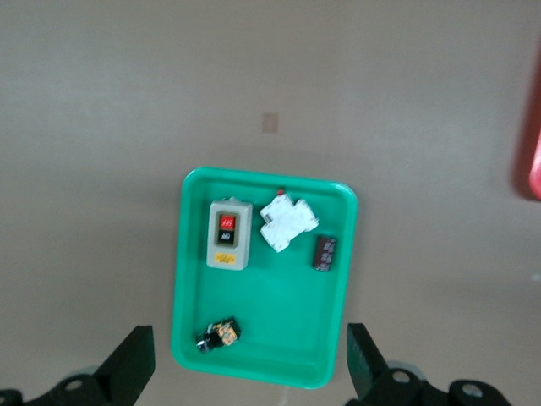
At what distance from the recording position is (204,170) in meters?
0.49

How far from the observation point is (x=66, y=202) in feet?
1.80

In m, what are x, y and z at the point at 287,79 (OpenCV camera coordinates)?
(0.022, -0.189, 0.488)

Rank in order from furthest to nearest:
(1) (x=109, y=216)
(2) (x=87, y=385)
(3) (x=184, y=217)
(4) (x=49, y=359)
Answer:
(4) (x=49, y=359)
(1) (x=109, y=216)
(3) (x=184, y=217)
(2) (x=87, y=385)

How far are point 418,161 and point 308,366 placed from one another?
1.210ft

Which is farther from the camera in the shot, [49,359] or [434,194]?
[49,359]

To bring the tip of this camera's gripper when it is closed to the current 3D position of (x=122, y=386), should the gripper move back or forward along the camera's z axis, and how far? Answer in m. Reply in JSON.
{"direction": "back", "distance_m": 0.045}

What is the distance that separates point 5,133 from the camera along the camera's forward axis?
541 millimetres

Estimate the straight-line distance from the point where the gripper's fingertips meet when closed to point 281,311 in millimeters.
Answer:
388

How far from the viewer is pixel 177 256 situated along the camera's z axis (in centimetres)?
51.0

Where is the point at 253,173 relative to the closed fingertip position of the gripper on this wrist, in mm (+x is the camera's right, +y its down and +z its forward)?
(-19, -111, 321)

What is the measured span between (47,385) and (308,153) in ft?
2.08

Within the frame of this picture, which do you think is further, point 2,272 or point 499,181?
point 2,272

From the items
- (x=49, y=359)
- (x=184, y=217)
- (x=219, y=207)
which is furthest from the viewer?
(x=49, y=359)

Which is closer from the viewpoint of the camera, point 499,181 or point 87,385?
point 87,385

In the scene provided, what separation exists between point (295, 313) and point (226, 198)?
0.22 m

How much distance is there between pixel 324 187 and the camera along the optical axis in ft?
1.57

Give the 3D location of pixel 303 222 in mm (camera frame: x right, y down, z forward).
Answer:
(45, 22, 477)

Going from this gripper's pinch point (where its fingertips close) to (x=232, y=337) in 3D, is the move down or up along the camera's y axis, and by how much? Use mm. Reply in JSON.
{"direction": "down", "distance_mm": 145}

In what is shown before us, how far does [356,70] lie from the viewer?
1.564ft

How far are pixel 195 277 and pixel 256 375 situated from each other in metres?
0.19

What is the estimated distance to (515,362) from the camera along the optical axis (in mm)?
513

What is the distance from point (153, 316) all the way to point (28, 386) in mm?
291

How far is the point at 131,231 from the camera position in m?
0.54

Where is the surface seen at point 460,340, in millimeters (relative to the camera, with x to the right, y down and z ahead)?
(298, 213, 517)

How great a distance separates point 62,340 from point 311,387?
1.473 ft

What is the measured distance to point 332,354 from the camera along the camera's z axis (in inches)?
20.11
